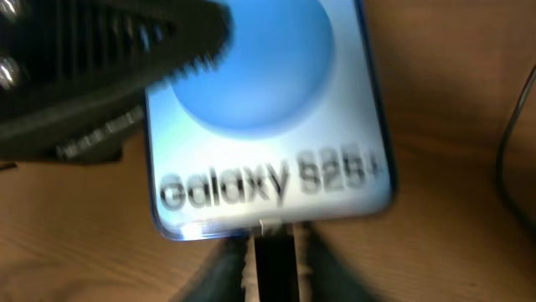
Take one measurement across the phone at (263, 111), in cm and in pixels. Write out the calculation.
Physical size ≈ 6.8 cm
Edge pixels: (147, 130), (378, 94)
Apparent size = √((378 - 147)² + (130 - 94)²) = 234 px
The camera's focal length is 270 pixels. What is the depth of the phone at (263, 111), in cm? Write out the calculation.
Depth = focal length · physical size / apparent size = 270 · 6.8 / 234 = 7.8 cm
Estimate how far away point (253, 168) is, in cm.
7.7
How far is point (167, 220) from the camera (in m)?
0.080
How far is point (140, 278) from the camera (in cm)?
29.3
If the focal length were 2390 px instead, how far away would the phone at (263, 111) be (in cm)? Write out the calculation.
Depth = focal length · physical size / apparent size = 2390 · 6.8 / 234 = 69.5 cm
